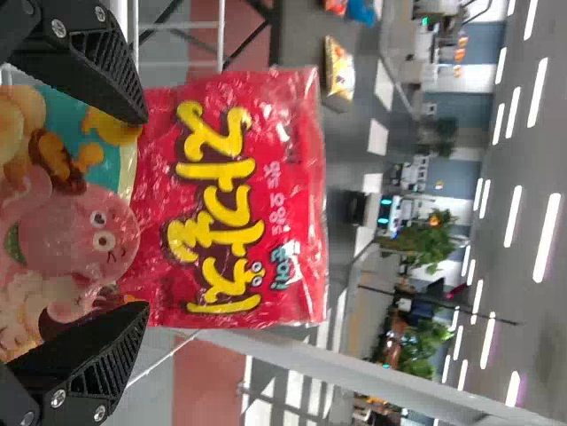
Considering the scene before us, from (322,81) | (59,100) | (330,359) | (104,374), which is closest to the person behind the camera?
(104,374)

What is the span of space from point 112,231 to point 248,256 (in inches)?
2.92

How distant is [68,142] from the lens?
0.551 ft

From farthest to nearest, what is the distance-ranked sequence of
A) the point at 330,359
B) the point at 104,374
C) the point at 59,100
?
1. the point at 330,359
2. the point at 59,100
3. the point at 104,374

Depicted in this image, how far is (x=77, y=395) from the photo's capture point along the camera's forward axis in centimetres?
10.0

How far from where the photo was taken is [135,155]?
177mm

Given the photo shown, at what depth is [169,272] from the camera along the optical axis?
19.1 centimetres

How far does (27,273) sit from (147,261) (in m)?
0.056

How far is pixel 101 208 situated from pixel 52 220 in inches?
0.92

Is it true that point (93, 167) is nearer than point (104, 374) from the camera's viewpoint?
No

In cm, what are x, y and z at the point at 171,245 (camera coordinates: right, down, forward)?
(-6.2, 1.9, 18.8)

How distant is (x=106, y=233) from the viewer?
0.572 ft

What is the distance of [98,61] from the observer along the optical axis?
0.118 meters

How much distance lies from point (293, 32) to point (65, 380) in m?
1.042

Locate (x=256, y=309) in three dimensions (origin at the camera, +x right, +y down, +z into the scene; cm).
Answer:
(-2.0, 6.2, 22.1)

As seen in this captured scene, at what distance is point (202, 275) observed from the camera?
198 millimetres

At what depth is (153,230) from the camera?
0.600ft

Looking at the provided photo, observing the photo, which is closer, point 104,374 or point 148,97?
point 104,374

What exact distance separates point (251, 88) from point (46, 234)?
0.138 m

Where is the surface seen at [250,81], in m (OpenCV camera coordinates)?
(-0.023, -0.082, 0.219)

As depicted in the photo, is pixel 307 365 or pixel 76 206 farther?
pixel 307 365

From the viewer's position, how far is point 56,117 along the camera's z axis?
0.551 ft

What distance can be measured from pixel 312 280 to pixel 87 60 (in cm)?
18.2
